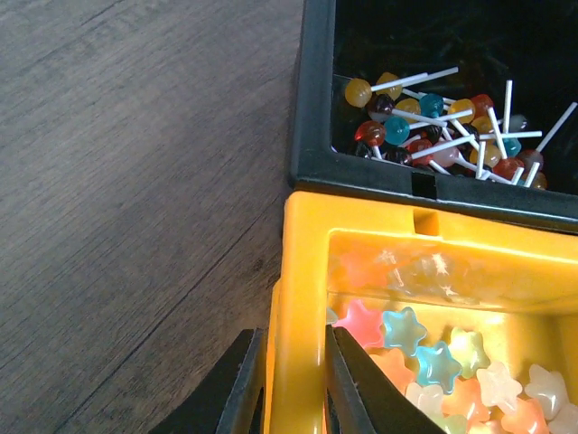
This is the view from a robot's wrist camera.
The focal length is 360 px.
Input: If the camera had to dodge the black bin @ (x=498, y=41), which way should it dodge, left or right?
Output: left
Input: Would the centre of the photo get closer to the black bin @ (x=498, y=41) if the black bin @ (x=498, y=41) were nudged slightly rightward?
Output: no
